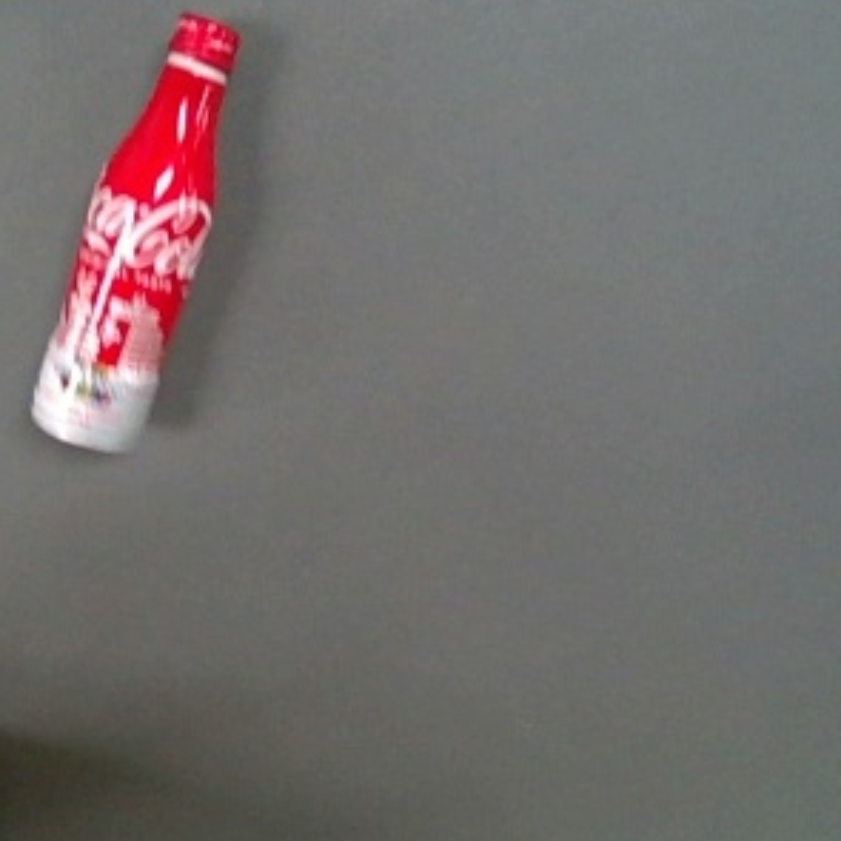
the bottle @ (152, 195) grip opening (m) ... 0.050
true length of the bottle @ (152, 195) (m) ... 0.188
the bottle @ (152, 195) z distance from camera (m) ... 0.455
